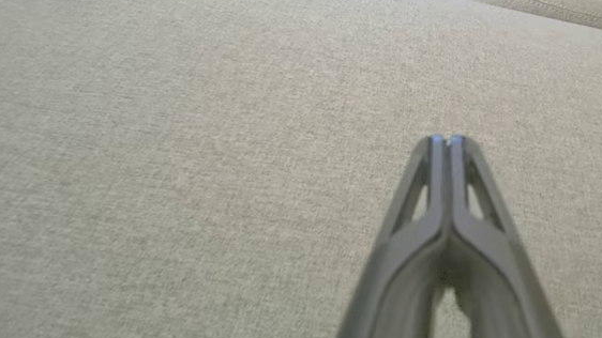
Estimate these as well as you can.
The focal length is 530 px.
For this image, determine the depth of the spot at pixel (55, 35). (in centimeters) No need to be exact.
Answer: 31 centimeters.
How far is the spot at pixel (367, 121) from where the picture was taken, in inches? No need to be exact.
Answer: 10 inches.
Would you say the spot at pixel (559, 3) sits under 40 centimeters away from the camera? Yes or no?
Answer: No.
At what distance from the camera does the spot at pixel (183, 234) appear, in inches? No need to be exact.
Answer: 8 inches.
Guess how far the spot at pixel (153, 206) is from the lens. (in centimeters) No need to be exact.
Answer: 22 centimeters.
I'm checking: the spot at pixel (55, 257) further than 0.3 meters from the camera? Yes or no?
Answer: No.
